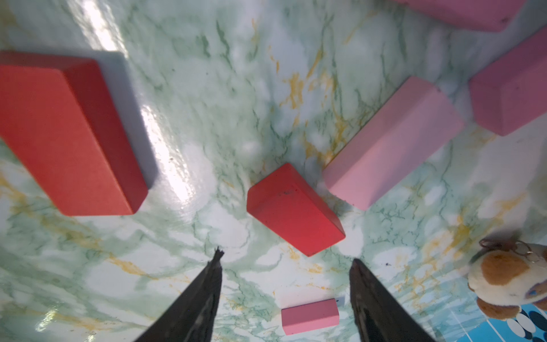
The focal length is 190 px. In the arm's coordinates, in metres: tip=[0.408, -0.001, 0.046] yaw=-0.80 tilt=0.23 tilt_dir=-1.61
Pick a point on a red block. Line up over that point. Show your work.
Red block: at (292, 210)
Going straight down, the gripper lands at: (277, 233)
Offset right in the picture ≈ 0.009 m
Offset up in the picture ≈ 0.018 m
Picture right, in the arm's axes = (cos(yaw), sin(yaw)) = (cos(-0.80), sin(-0.80)) = (0.697, -0.717)
Picture up, in the arm's axes = (-sin(yaw), cos(yaw)) = (0.717, 0.697)
Move = offset right × picture right + offset up × picture up = 0.009 × (0.697, -0.717) + 0.018 × (0.717, 0.697) = (0.019, 0.006) m
New position = tip + move = (0.408, -0.001) + (0.019, 0.006) = (0.427, 0.005) m
Length of the move = √(0.019² + 0.006²) = 0.01992 m
Already lined up (within 0.02 m)? 0.01992 < 0.02, so yes
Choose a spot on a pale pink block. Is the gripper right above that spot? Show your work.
Pale pink block: at (390, 142)
Going straight down, the gripper lands at: (277, 233)
Offset right in the picture ≈ 0.050 m
Offset up in the picture ≈ 0.053 m
Picture right, in the arm's axes = (cos(yaw), sin(yaw)) = (cos(-0.80), sin(-0.80)) = (0.697, -0.717)
Picture up, in the arm's axes = (-sin(yaw), cos(yaw)) = (0.717, 0.697)
Move = offset right × picture right + offset up × picture up = 0.050 × (0.697, -0.717) + 0.053 × (0.717, 0.697) = (0.073, 0.001) m
New position = tip + move = (0.408, -0.001) + (0.073, 0.001) = (0.481, 0.000) m
Length of the move = √(0.073² + 0.001²) = 0.073 m
Lined up (within 0.02 m)? 0.073 ≥ 0.02, so no
